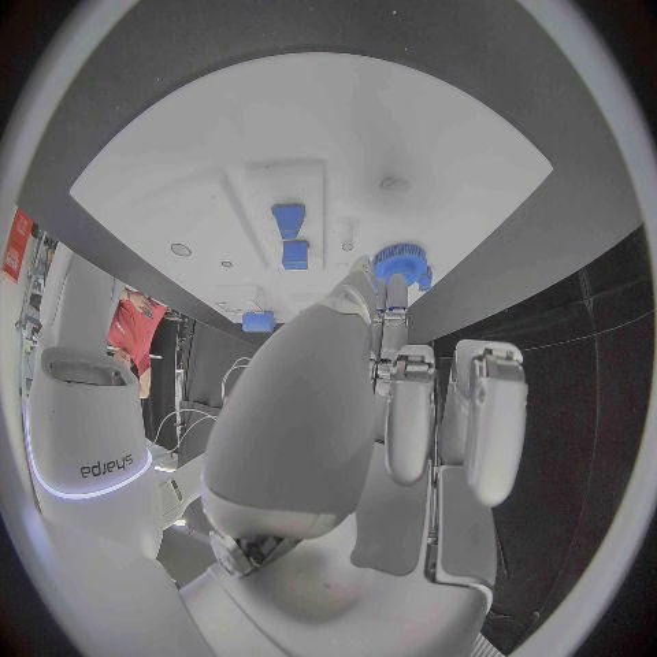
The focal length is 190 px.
**Question:** Measure how much further back the point at (200, 337) is relative to the point at (311, 230).
**Answer:** 123.6 cm

**Question:** Measure how much further back the point at (238, 303) is relative to the point at (244, 190).
**Answer:** 14.5 cm

**Question:** Measure how much further back the point at (197, 338) is relative to the blue gear at (400, 262).
**Answer:** 121.1 cm

**Question:** Measure how much further back the point at (252, 212) is relative to the point at (327, 167).
**Answer:** 3.1 cm

**Question:** How far is the blue gear at (400, 262) away from the point at (244, 190)?
**Answer:** 14.4 cm

**Question:** What is the direct line distance between the point at (197, 338) and the point at (200, 337)?
**Answer:** 3.5 cm

**Question:** How far do you reckon the point at (311, 230) is from the point at (327, 167)?
**Answer:** 4.7 cm

